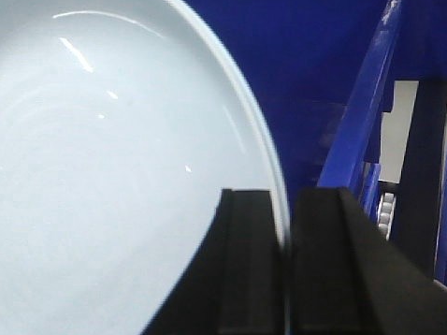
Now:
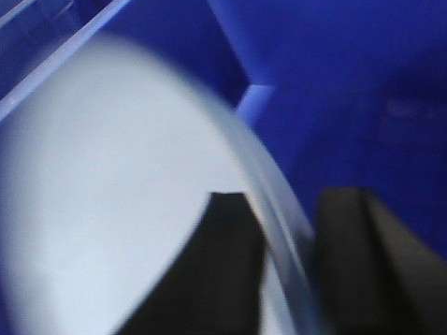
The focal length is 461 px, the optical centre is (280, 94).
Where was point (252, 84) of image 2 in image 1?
hidden
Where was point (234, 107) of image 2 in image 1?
hidden
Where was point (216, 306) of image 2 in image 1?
on the gripper
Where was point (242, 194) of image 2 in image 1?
on the gripper
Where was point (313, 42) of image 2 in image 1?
[238, 54]
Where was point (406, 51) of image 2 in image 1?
[301, 64]
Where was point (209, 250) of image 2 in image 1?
on the gripper
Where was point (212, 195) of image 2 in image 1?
on the gripper
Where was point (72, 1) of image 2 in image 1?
hidden
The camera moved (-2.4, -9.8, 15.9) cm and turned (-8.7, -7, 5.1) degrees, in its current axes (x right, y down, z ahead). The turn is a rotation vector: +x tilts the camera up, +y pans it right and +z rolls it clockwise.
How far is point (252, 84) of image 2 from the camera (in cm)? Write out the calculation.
In image 1: hidden, so can't triangulate
Depth ≈ 54.8 cm
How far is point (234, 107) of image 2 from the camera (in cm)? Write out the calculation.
In image 1: hidden, so can't triangulate
Depth ≈ 52.9 cm
